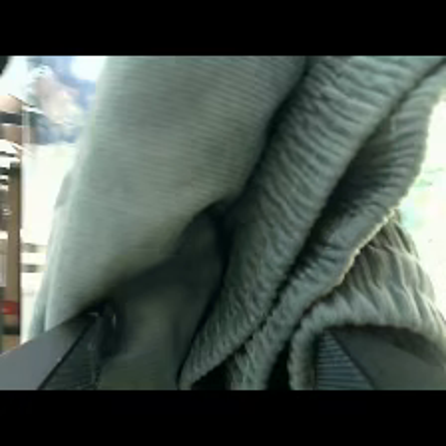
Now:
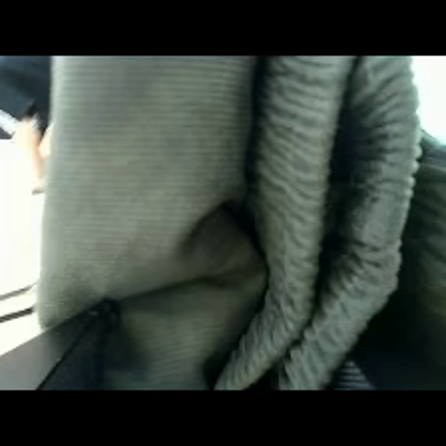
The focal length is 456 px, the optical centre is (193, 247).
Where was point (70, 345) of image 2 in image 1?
on the gripper
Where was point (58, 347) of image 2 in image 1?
on the gripper
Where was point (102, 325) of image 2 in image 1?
on the gripper
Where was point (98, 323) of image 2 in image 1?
on the gripper
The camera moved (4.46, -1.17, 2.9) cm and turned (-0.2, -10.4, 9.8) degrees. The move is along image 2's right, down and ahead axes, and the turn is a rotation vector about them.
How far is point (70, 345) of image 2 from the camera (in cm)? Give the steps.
In image 1: it moves with the camera, so can't triangulate
Depth by eye: about 12.8 cm
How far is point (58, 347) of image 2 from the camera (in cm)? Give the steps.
In image 1: it moves with the camera, so can't triangulate
Depth by eye: about 12.4 cm
